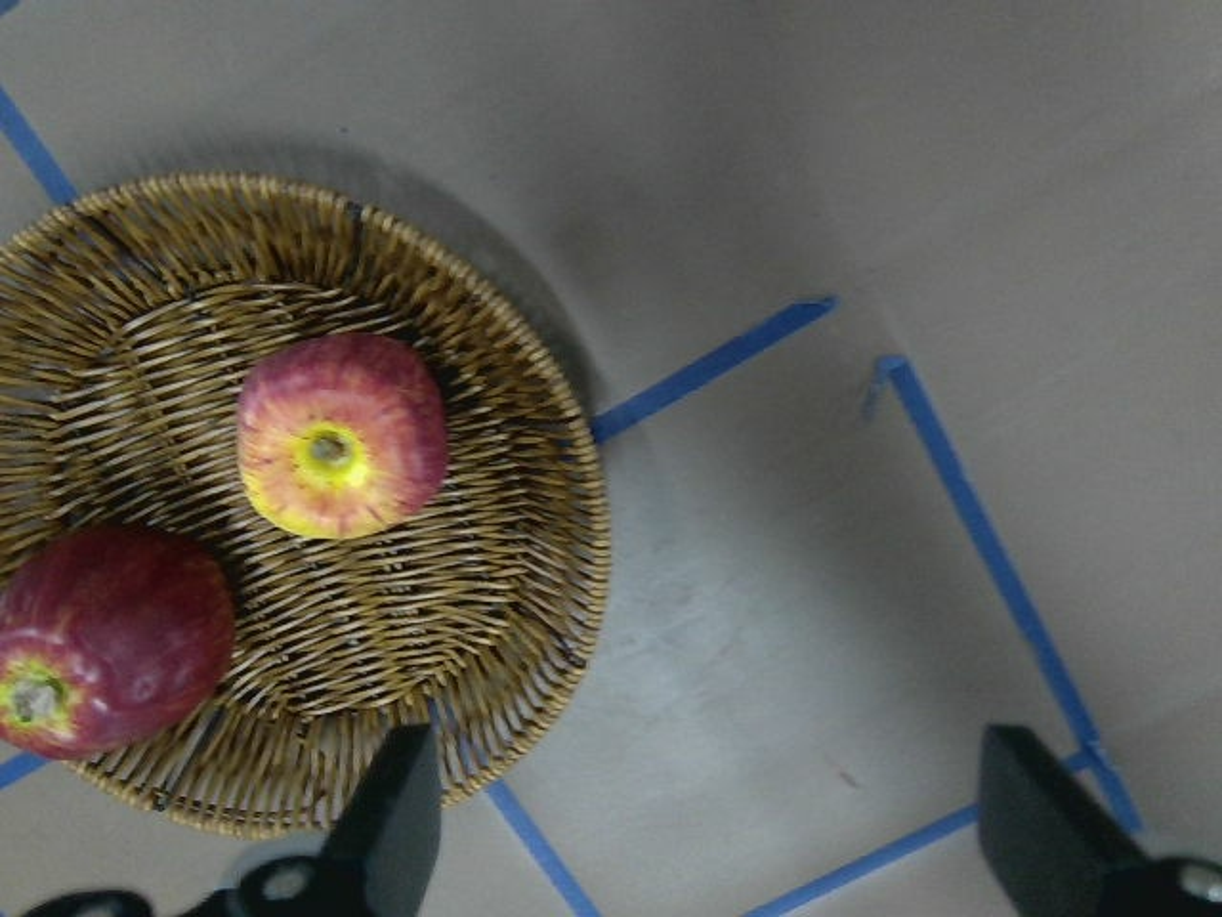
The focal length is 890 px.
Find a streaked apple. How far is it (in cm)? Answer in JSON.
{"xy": [340, 415], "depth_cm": 28.0}
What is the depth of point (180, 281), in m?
0.328
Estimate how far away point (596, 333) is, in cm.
34.3
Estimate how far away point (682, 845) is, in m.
0.413
